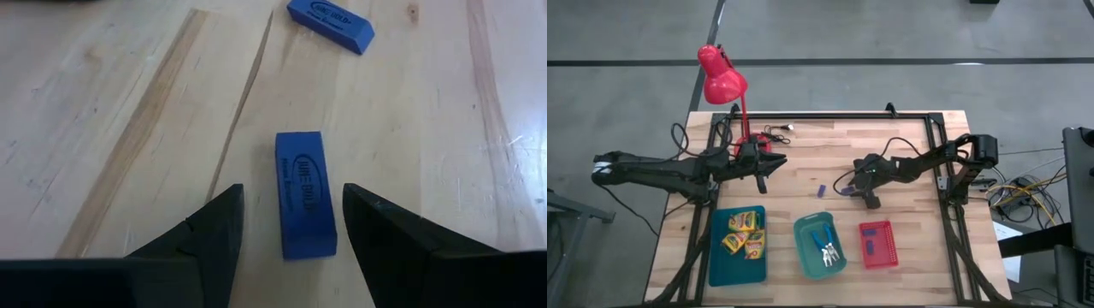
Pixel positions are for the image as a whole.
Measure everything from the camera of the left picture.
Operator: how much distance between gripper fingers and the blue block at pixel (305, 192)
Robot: approx. 0.005 m
